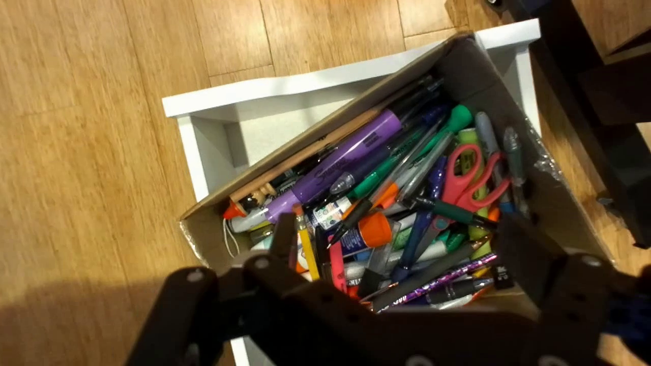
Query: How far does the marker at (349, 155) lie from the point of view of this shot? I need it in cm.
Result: 27.0 cm.
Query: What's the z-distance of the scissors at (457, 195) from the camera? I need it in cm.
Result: 29.5 cm.
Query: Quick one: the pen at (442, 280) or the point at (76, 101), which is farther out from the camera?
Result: The point at (76, 101).
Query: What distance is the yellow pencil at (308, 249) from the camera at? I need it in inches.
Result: 11.4 in.
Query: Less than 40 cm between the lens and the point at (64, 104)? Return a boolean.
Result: False
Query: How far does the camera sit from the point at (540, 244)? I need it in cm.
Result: 12.9 cm.
